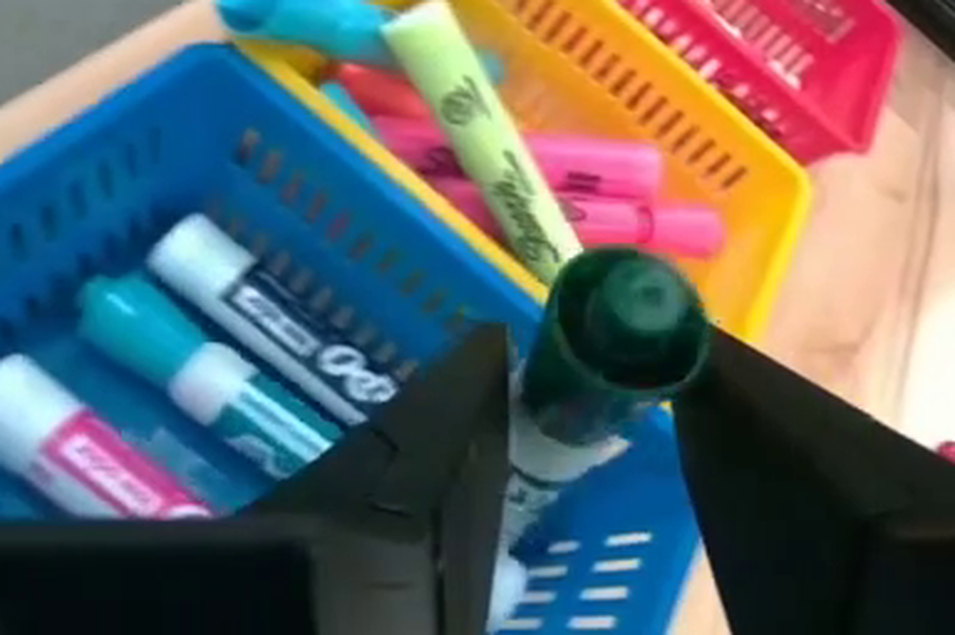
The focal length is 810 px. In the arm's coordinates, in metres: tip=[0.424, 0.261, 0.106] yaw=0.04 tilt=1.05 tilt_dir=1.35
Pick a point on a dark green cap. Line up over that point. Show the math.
Dark green cap: at (616, 326)
Where the gripper would land: (371, 561)
Offset right in the image: about -0.011 m (measured parallel to the ground, though from here the point appears right of the landing spot)
Offset up in the image: about -0.010 m (measured parallel to the ground, though from here the point appears above the landing spot)
Image right, in the arm's axes = (cos(yaw), sin(yaw)) = (cos(0.04), sin(0.04)) = (0.999, 0.040)
Image up, in the arm's axes = (-sin(yaw), cos(yaw)) = (-0.040, 0.999)
Move = offset right * image right + offset up * image up = -0.011 * (0.999, 0.040) + (-0.010) * (-0.040, 0.999) = (-0.011, -0.010) m
Goal = tip + move = (0.424, 0.261) + (-0.011, -0.010) = (0.413, 0.251) m
Length of the move = sqrt((-0.011)^2 + (-0.010)^2) = 0.015 m
Lined up before the move (within 0.02 m)? 0.015 < 0.02, so yes
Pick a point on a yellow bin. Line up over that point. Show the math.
Yellow bin: at (666, 90)
Where the gripper would land: (371, 561)
Offset right in the image: about 0.067 m
Offset up in the image: about 0.141 m
Image right, in the arm's axes = (cos(yaw), sin(yaw)) = (cos(0.04), sin(0.04)) = (0.999, 0.040)
Image up, in the arm's axes = (-sin(yaw), cos(yaw)) = (-0.040, 0.999)
Move = offset right * image right + offset up * image up = 0.067 * (0.999, 0.040) + 0.141 * (-0.040, 0.999) = (0.061, 0.144) m
Goal = tip + move = (0.424, 0.261) + (0.061, 0.144) = (0.485, 0.405) m
Length of the move = sqrt(0.061^2 + 0.144^2) = 0.156 m
Lined up before the move (within 0.02 m)? 0.156 >= 0.02, so no
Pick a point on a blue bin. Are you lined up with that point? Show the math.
Blue bin: at (26, 303)
Where the gripper would land: (371, 561)
Offset right in the image: about -0.087 m
Offset up in the image: about 0.035 m
Image right, in the arm's axes = (cos(yaw), sin(yaw)) = (cos(0.04), sin(0.04)) = (0.999, 0.040)
Image up, in the arm's axes = (-sin(yaw), cos(yaw)) = (-0.040, 0.999)
Move = offset right * image right + offset up * image up = -0.087 * (0.999, 0.040) + 0.035 * (-0.040, 0.999) = (-0.088, 0.031) m
Goal = tip + move = (0.424, 0.261) + (-0.088, 0.031) = (0.336, 0.292) m
Length of the move = sqrt((-0.088)^2 + 0.031^2) = 0.093 m
Lined up (within 0.02 m)? 0.093 >= 0.02, so no
